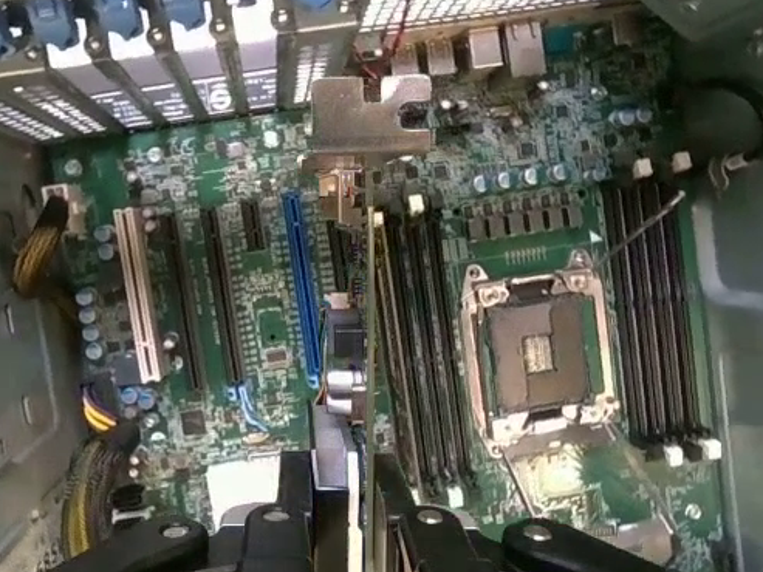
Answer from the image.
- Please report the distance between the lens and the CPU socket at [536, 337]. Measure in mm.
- about 314 mm
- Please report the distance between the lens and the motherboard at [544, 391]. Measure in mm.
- about 315 mm
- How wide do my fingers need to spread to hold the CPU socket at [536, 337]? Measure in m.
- about 0.077 m
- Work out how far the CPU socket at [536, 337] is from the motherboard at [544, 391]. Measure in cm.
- about 2.8 cm
